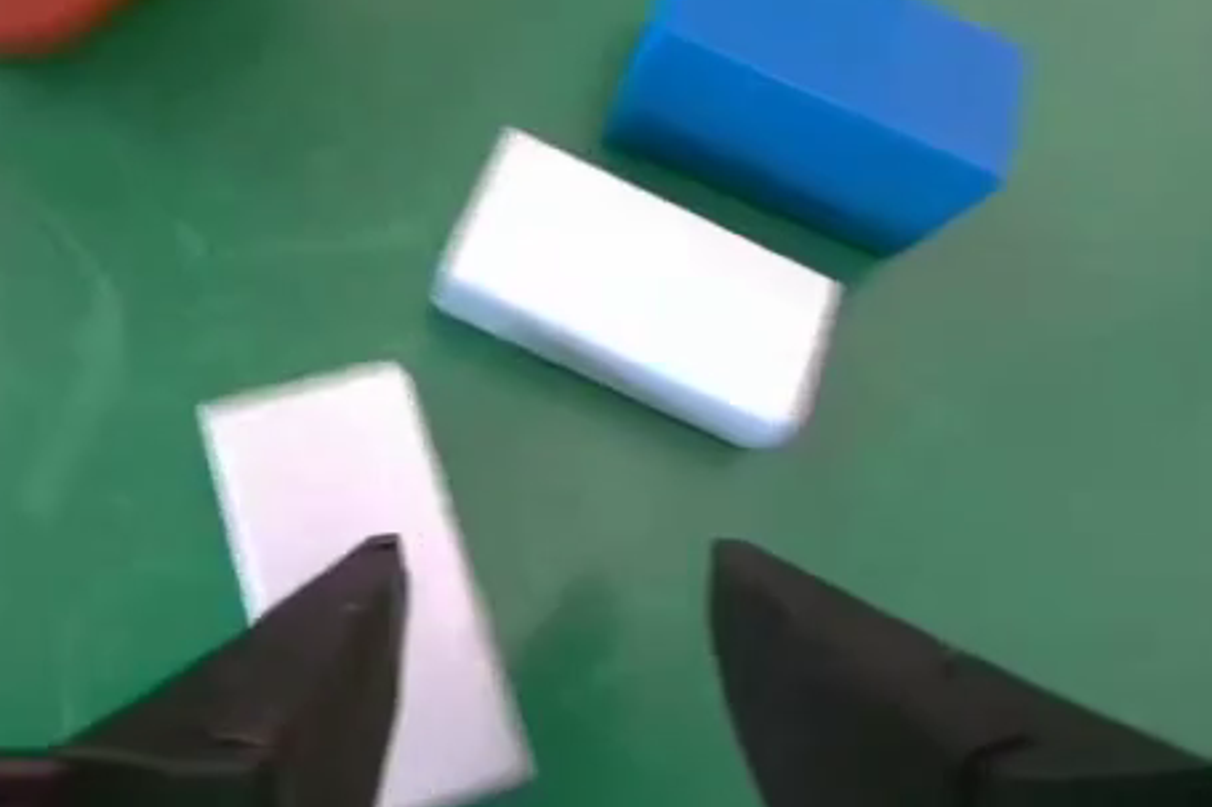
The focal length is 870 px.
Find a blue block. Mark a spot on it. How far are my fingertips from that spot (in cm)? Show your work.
Where the fingertips would meet: at (561, 575), depth ≈ 11.0 cm
Blue block: at (813, 91), depth ≈ 13.2 cm
Forward = object depth − fingertip depth = 13.2 − 11.0 = 2.2 cm
Right of the fingertips ≈ 4.1 cm
Down from the fingertips ≈ -7.0 cm
Straight-line distance = √(forward² + right² + down²) = √(2.2² + 4.1² + (-7.0)²) = 8.4 cm
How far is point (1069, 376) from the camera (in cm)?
16.0
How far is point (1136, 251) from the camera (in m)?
0.171
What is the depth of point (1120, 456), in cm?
15.8
